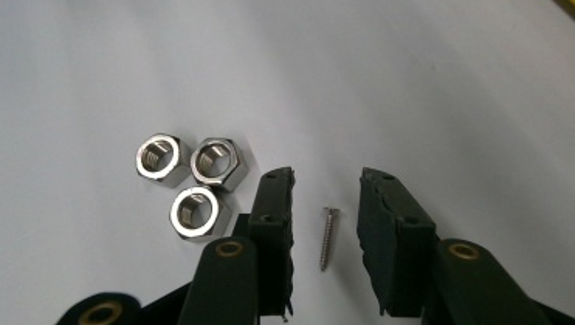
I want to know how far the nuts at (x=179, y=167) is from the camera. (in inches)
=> 5.6 in
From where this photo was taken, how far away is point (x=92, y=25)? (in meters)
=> 0.200 m
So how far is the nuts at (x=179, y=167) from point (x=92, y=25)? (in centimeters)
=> 12.2 cm
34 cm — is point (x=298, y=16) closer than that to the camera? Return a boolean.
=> true
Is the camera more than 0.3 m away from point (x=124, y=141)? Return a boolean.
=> false
